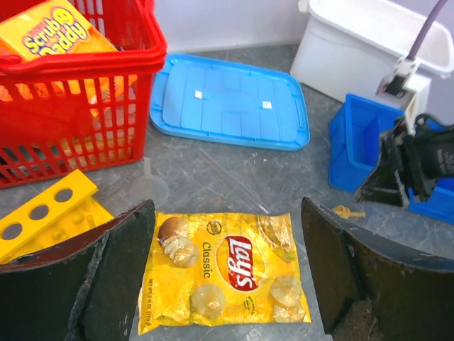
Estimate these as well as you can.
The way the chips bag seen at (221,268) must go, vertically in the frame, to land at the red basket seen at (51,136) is up.
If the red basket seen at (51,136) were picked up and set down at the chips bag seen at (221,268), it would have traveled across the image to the right.
